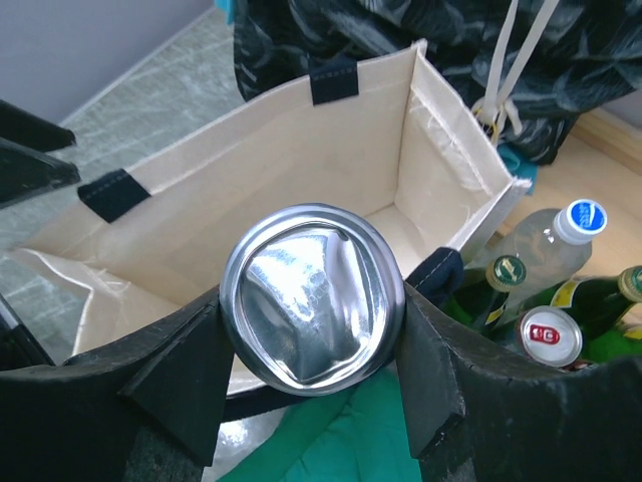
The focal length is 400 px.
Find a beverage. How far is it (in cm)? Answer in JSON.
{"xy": [552, 240], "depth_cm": 32.7}
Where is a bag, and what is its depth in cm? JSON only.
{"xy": [395, 153], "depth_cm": 42.2}
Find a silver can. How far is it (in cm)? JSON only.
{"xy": [313, 300], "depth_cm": 11.3}
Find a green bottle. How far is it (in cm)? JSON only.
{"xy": [596, 301], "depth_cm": 34.4}
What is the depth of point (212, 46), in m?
0.666
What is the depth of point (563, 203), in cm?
52.2
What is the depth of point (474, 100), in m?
0.428
